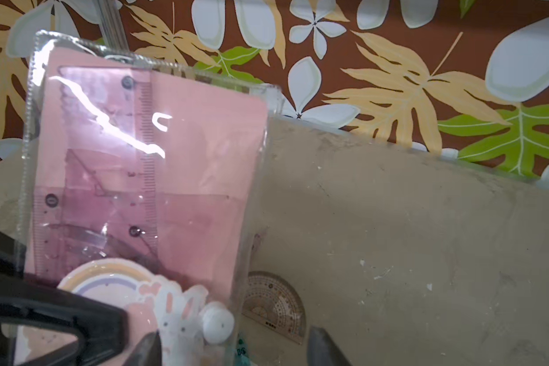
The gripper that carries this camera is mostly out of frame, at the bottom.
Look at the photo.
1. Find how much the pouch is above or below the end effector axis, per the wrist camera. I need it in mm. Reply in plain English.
Seen from the wrist camera, the pouch sits off the gripper axis vertically, at 47 millimetres up.
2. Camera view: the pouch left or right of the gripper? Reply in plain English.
Horizontally, the pouch is offset from the gripper to the left.
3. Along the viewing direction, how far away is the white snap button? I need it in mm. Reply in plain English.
Along the camera's viewing axis, the white snap button is 105 millimetres out.
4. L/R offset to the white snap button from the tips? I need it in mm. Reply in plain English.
Measured sideways from the fingers, the position of the white snap button is 6 millimetres to the left.
